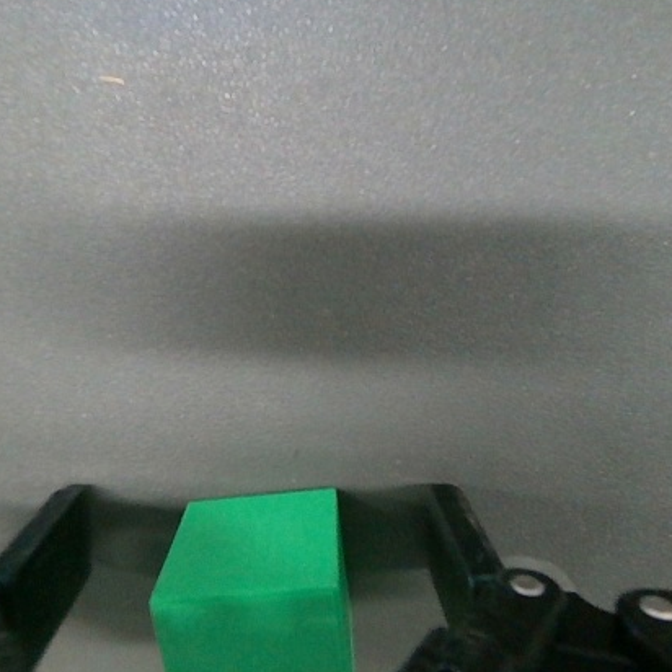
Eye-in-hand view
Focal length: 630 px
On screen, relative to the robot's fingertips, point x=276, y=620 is lower.
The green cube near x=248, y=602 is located 5.4 centimeters from the end effector's fingertips.
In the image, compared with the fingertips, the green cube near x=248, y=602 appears lower.
